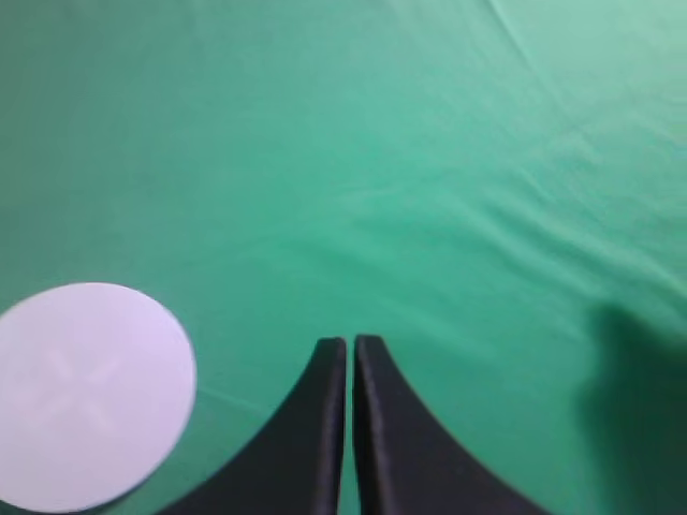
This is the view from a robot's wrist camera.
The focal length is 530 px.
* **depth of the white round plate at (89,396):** 28.5 cm
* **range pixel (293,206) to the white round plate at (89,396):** 15.9 cm
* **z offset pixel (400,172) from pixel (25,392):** 7.7 cm
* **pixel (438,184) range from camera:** 35.5 cm
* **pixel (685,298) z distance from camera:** 33.3 cm
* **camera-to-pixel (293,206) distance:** 34.3 cm
